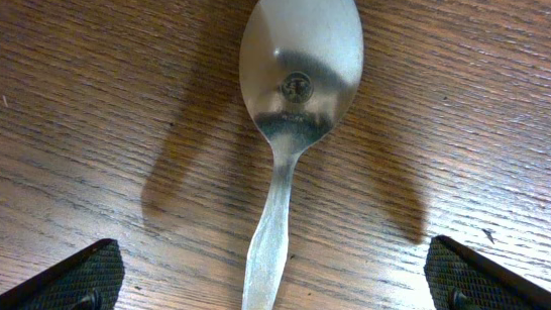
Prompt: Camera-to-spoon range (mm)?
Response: about 74 mm

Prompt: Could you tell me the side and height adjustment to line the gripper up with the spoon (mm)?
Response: 7 mm right / 57 mm up

